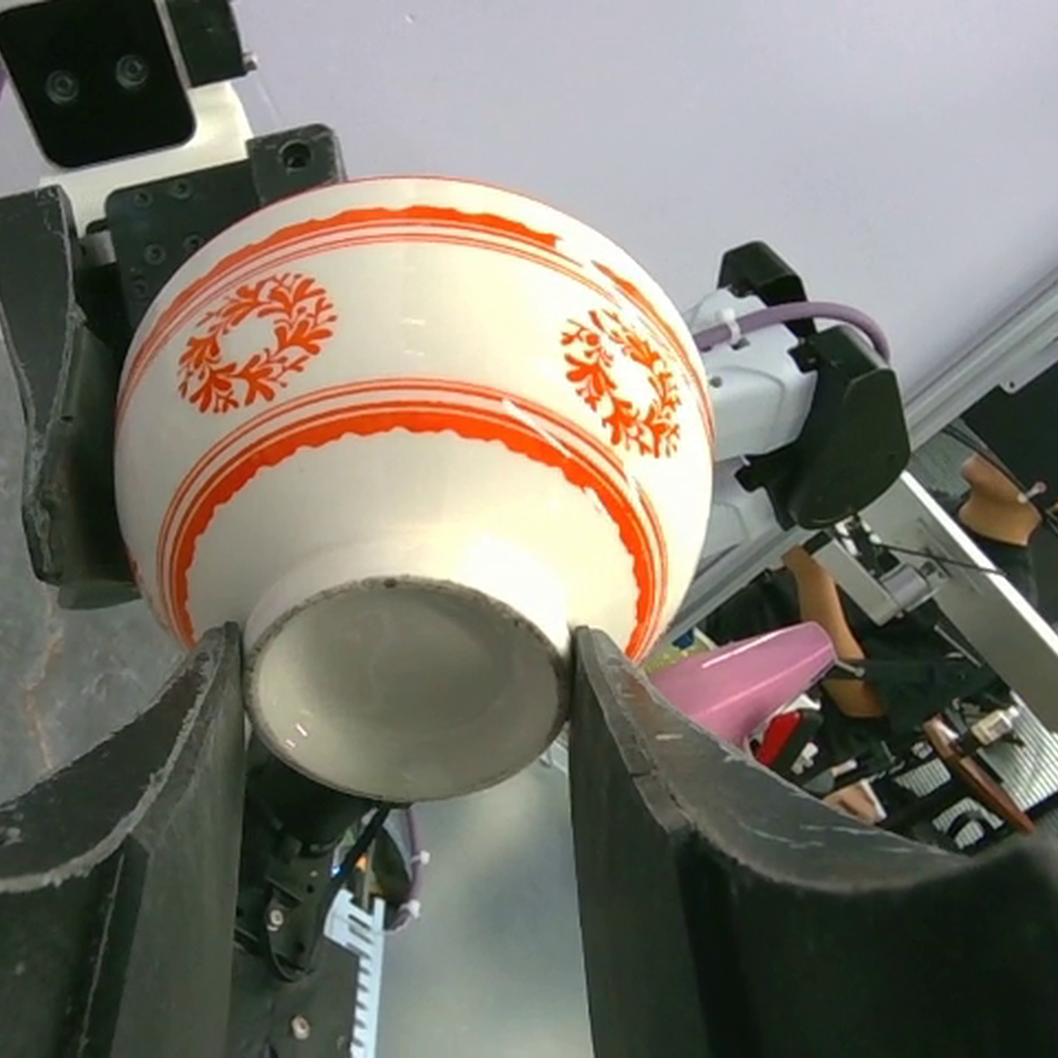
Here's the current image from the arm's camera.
* **true width of the bowl (centimeters):** 8.3
* **camera-to-bowl distance (centimeters):** 13.2
